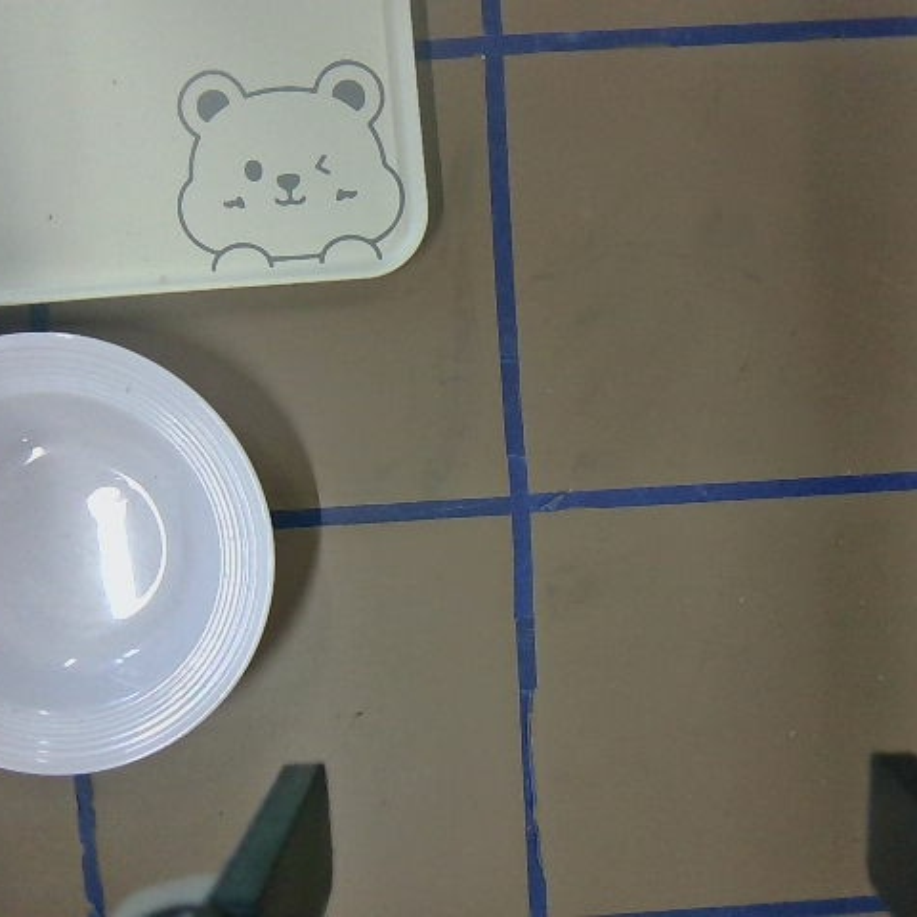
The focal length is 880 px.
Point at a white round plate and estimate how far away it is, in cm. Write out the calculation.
Position in the image: (92, 533)
Edge pixels: (92, 341), (92, 770)
Span in the image = 770 - 341 = 429 px
Actual span ≈ 22.2 cm
Distance = focal length · actual span / span in the image = 880 · 22.2 / 429 = 45.5 cm
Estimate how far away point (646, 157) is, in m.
0.464
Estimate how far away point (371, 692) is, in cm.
48.4
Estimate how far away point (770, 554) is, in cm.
48.4
